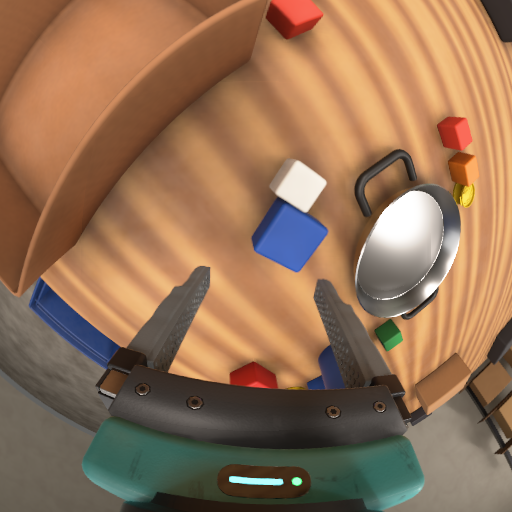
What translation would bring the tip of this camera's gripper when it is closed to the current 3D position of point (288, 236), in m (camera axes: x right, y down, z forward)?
(0.021, -0.037, 0.015)

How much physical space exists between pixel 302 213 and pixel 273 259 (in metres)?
0.046

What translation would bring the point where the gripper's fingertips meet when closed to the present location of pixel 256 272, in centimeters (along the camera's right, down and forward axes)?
(-0.5, -0.3, 6.3)

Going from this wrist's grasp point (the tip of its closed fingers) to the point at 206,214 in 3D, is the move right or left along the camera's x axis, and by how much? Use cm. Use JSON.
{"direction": "left", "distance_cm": 5.0}

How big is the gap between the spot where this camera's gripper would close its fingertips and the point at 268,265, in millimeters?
63

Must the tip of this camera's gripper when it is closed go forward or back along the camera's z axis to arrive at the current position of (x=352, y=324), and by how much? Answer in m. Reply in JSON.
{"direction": "back", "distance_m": 0.061}

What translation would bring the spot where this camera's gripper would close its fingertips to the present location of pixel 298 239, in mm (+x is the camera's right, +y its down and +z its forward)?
(30, -34, 18)

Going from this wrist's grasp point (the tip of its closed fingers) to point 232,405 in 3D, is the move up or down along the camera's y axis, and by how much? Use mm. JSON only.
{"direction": "down", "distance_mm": 18}

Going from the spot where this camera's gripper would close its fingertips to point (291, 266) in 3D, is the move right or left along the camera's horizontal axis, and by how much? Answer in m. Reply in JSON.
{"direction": "right", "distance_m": 0.026}

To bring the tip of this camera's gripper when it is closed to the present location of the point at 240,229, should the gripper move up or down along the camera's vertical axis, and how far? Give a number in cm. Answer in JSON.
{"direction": "up", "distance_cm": 4.5}

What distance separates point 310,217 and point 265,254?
4.9cm

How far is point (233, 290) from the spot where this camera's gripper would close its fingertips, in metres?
0.079

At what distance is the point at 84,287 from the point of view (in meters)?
0.215

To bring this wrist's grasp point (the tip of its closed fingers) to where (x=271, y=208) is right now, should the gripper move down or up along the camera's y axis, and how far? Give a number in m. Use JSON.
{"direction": "up", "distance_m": 0.062}

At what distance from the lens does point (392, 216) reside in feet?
0.695

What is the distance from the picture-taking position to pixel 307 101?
15.7cm

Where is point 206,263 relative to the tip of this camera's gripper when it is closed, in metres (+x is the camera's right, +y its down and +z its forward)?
(-0.055, -0.013, 0.052)

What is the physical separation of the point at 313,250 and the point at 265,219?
0.050 metres

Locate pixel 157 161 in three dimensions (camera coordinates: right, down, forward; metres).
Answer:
(-0.085, -0.082, 0.168)

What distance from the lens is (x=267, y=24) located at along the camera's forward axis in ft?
0.385
